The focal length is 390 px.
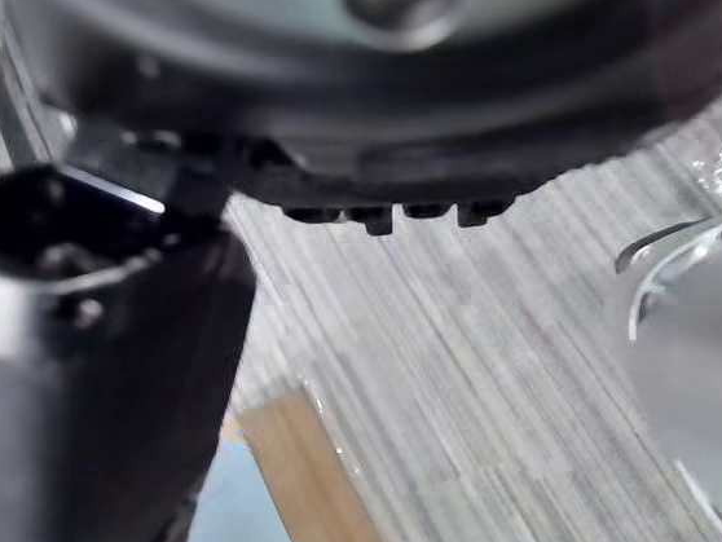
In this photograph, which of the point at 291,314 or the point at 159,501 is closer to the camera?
the point at 159,501

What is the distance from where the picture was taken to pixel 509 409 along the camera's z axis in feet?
2.469

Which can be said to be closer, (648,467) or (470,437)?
(648,467)

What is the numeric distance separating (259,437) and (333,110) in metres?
1.015

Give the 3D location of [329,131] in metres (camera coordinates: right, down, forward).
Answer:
(-0.004, -0.018, 0.053)

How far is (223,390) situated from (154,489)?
1.9 cm

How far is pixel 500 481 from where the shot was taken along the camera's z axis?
0.793 meters

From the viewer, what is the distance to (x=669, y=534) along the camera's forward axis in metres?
0.626

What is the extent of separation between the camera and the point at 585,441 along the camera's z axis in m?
0.679

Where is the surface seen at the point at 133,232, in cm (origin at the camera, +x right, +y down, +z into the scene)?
(-3.2, -0.5, 5.5)

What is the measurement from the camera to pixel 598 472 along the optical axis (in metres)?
0.675

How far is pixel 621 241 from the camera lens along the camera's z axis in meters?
0.595

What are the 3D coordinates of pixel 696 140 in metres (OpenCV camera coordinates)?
(0.451, -0.175, 0.535)

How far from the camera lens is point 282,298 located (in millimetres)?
1077

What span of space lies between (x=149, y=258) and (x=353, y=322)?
2.957 ft

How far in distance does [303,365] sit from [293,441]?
20.1 cm

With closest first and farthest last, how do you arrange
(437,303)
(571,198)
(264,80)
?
(264,80) < (571,198) < (437,303)

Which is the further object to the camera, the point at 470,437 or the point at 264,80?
the point at 470,437

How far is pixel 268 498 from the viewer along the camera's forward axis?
0.877m

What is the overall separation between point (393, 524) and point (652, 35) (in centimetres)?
119.3

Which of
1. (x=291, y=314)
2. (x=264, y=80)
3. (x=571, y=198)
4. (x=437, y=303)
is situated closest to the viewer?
(x=264, y=80)

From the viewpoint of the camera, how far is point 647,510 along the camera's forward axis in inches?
25.18
